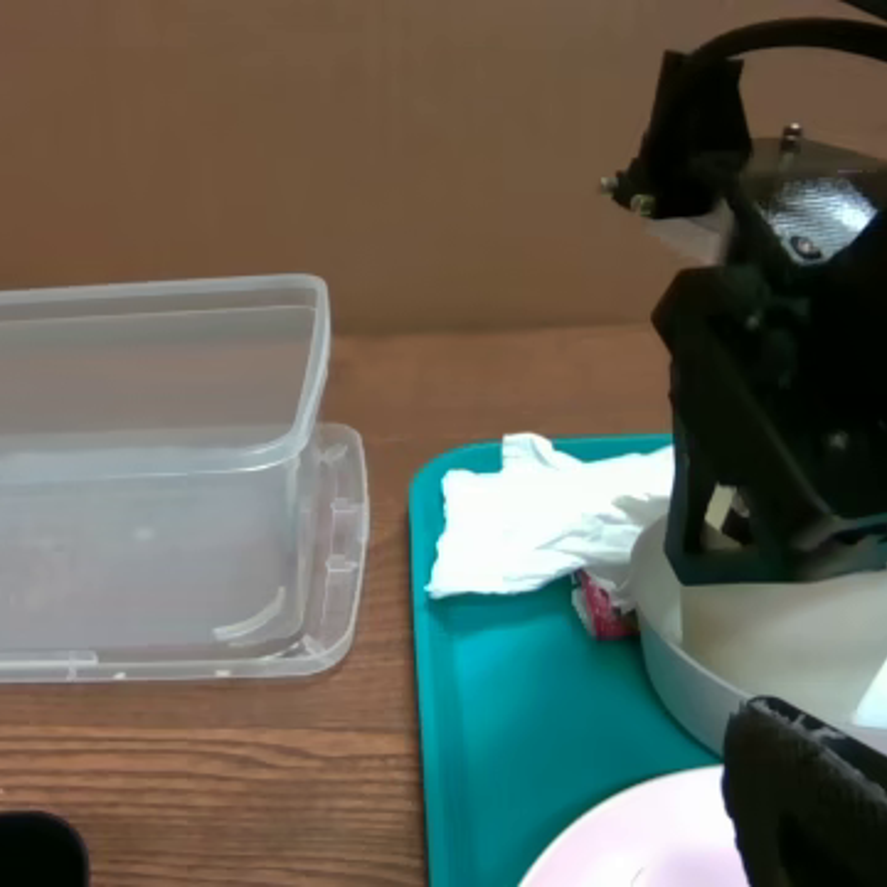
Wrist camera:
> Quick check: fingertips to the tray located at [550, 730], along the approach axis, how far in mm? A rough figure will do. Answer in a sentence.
The axial distance from the jaws to the tray is 143 mm.
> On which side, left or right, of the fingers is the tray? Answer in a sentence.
With the gripper as reference, the tray sits to the right.
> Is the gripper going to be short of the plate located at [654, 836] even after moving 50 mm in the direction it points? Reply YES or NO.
YES
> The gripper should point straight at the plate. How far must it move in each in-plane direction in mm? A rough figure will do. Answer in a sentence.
To center the plate on the tool axis, the gripper moves 90 mm to the right and 133 mm down.
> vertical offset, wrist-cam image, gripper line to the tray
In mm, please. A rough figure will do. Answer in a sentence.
In the gripper's frame, the tray sits relative to its pointing line, up or down, at 147 mm down.
